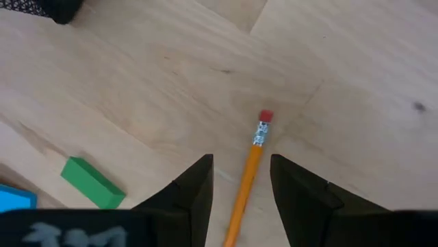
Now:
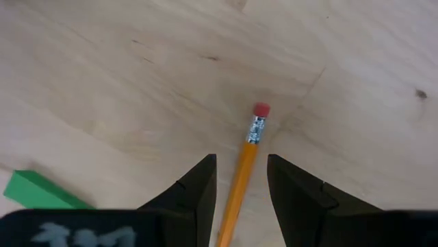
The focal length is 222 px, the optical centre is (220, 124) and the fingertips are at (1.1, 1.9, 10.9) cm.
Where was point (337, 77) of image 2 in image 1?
[335, 90]
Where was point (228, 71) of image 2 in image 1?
[238, 82]
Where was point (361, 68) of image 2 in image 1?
[358, 82]
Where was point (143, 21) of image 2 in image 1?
[172, 41]
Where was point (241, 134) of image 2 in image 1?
[248, 137]
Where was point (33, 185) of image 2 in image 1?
[82, 170]
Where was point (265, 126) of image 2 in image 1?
[268, 130]
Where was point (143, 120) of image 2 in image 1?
[168, 121]
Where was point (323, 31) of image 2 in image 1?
[322, 50]
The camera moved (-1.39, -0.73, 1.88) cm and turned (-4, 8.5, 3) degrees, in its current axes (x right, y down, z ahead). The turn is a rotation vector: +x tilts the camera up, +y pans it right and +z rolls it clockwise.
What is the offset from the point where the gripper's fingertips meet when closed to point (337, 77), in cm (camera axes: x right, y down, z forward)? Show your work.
Same point in image 1: (335, 90)
Lens distortion: small
With the camera's turn undone = (335, 90) rotated by (4, -8.5, -3) degrees = (295, 72)
Shift in x = 295 − 337 = -42 px
Pixels from centre = 295 − 220 = 75 px
Depth = (focal length × move right − pixels from centre × move ahead) ÷ shift = (222 × (-1.39) − 75 × 1.88) ÷ (-42) = (-308.58 − 141) ÷ (-42) = -449.58 ÷ (-42) = 10.7 cm
Right of the camera = (x − centre x) × depth ÷ focal length = (337 − 220) × 10.7 ÷ 222 = 5.6 cm
Down from the camera = (y − centre y) × depth ÷ focal length = (77 − 124) × 10.7 ÷ 222 = -2.3 cm
Offset = (right, down, depth) − fingertips = (5.6, -2.3, 10.7) − (1.1, 1.9, 10.9) = (4.5, -4.2, -0.2) cm
Would the fingertips close on that exact spot? no
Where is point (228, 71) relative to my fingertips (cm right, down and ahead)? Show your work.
Same point in image 1: (238, 82)
Lens distortion: small
With the camera's turn undone = (238, 82) rotated by (4, -8.5, -3) degrees = (202, 66)
Shift in x = 202 − 228 = -26 px
Pixels from centre = 202 − 220 = -18 px
Depth = (focal length × move right − pixels from centre × move ahead) ÷ shift = (222 × (-1.39) − (-18) × 1.88) ÷ (-26) = (-308.58 − (-33.84)) ÷ (-26) = -274.74 ÷ (-26) = 10.6 cm
Right of the camera = (x − centre x) × depth ÷ focal length = (228 − 220) × 10.6 ÷ 222 = 0.4 cm
Down from the camera = (y − centre y) × depth ÷ focal length = (71 − 124) × 10.6 ÷ 222 = -2.5 cm
Offset = (right, down, depth) − fingertips = (0.4, -2.5, 10.6) − (1.1, 1.9, 10.9) = (-0.7, -4.4, -0.3) cm
Would the fingertips close on that exact spot? no
